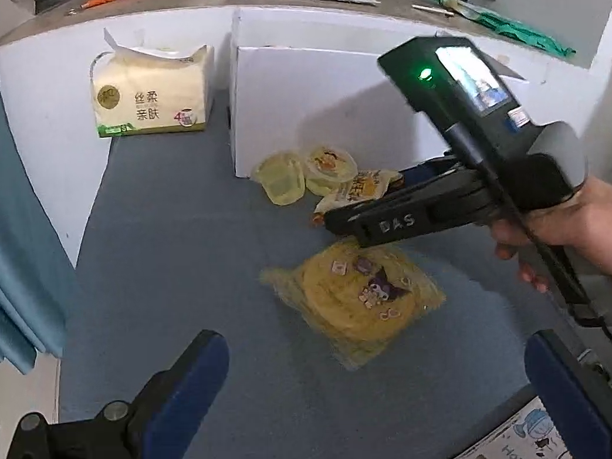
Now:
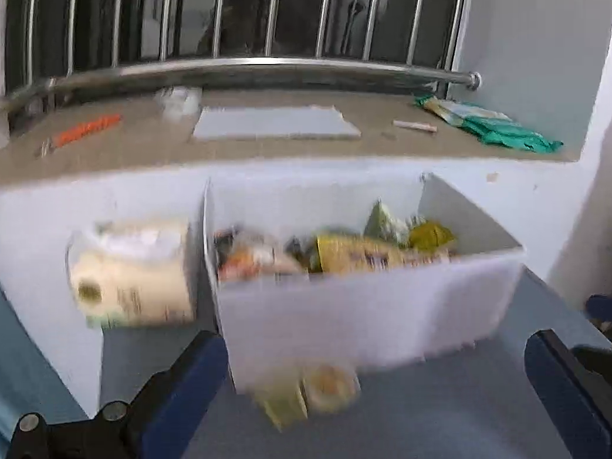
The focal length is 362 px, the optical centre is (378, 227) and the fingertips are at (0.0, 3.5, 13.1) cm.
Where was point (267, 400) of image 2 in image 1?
[267, 182]
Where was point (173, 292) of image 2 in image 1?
[190, 94]
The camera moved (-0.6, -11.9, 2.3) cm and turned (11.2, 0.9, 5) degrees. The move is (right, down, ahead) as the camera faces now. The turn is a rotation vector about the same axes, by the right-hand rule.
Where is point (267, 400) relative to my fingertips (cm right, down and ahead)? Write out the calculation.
Same point in image 1: (267, 182)
Lens distortion: too large to triangulate
Estimated depth ≈ 25.4 cm
Right of the camera ≈ -8.9 cm
Down from the camera ≈ 13.7 cm
From the fingertips = (right, down, depth) - fingertips = (-8.9, 13.7, 25.4) - (0.0, 3.5, 13.1) = (-8.9, 10.2, 12.3) cm
If I closed now, would that point be between the fingertips? no
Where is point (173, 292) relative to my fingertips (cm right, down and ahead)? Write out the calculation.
Same point in image 1: (190, 94)
Lens distortion: too large to triangulate
Estimated depth ≈ 30.6 cm
Right of the camera ≈ -19.8 cm
Down from the camera ≈ 6.2 cm
From the fingertips = (right, down, depth) - fingertips = (-19.8, 6.2, 30.6) - (0.0, 3.5, 13.1) = (-19.8, 2.7, 17.5) cm
If I closed now, would that point be between the fingertips? no
